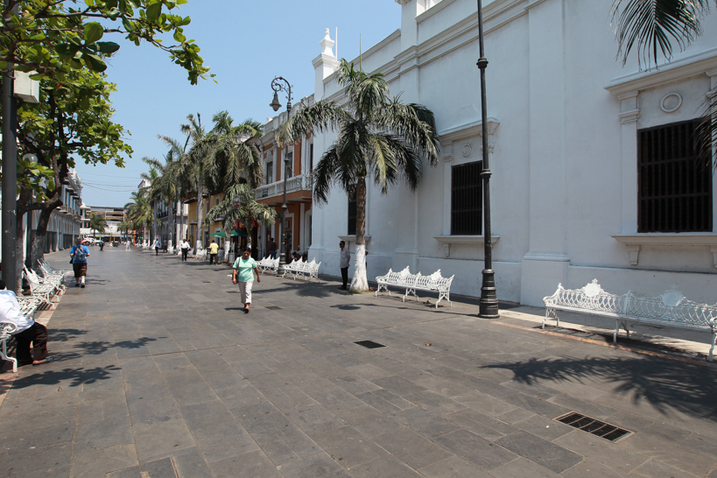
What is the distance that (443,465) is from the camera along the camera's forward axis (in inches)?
133

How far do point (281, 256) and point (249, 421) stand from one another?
58.8 feet

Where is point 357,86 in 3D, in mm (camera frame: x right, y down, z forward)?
(-9, -4415, 12793)

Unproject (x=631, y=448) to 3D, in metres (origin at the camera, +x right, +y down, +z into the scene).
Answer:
(2.27, 1.74, 3.63)

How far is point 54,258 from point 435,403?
131 feet

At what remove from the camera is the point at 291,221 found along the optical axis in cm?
2676

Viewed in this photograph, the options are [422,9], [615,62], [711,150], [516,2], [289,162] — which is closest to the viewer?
[711,150]

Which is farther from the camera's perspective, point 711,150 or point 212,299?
point 212,299

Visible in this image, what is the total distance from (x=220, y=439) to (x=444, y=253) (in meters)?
11.2

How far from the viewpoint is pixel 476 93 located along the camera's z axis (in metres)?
13.5

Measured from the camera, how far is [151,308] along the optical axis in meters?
10.9

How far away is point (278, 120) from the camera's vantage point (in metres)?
29.5

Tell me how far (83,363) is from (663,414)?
6.92 meters

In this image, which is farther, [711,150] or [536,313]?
[536,313]

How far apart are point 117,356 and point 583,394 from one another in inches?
241

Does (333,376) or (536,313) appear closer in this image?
(333,376)

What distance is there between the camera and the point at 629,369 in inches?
227

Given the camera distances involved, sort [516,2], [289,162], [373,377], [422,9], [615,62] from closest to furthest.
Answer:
[373,377]
[615,62]
[516,2]
[422,9]
[289,162]

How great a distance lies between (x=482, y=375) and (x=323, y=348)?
2.53m

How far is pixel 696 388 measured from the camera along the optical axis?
4.99 metres

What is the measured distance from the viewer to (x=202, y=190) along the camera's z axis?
128 feet

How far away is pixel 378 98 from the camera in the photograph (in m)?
12.4

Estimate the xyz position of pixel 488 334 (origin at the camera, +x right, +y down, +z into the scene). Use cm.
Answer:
(234, 172, 793)
